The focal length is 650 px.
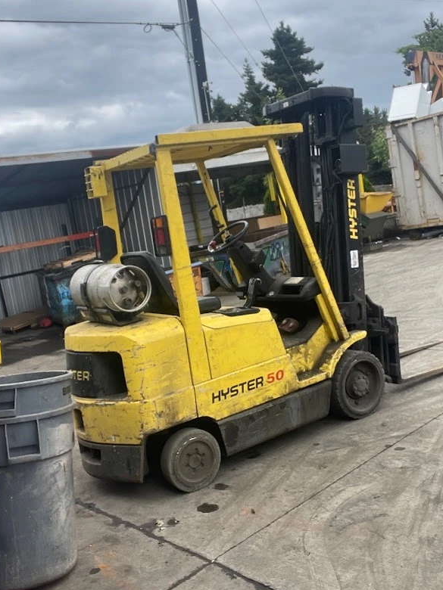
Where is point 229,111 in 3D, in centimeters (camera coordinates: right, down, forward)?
(59, -1306, 4633)

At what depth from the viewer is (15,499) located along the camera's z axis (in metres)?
3.41

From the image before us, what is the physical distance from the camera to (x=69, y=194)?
649 inches

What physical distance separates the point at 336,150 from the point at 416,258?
1082cm

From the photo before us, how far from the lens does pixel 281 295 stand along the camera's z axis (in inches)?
226

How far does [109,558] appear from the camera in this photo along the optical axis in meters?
3.91

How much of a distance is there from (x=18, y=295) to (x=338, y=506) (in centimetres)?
1293

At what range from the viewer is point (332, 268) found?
6003 mm

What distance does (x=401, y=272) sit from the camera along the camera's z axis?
46.5 feet

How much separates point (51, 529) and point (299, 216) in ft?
10.1

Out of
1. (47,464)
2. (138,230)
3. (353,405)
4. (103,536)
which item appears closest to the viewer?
(47,464)

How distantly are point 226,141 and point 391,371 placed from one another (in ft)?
9.57

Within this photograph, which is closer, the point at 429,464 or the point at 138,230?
the point at 429,464

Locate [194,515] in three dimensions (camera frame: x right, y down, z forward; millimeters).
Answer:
(-177, 1476, 4324)

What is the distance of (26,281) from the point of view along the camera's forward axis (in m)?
15.8

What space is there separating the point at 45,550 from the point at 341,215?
149 inches

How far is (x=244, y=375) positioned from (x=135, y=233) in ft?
32.8

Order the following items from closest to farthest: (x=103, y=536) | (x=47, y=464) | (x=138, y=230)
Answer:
(x=47, y=464)
(x=103, y=536)
(x=138, y=230)

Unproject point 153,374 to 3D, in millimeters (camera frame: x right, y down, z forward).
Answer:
(-463, 543, 4407)

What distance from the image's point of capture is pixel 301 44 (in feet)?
142

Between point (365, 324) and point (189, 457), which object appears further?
point (365, 324)

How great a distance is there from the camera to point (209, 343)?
4.69 meters

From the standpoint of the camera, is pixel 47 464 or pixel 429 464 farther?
pixel 429 464
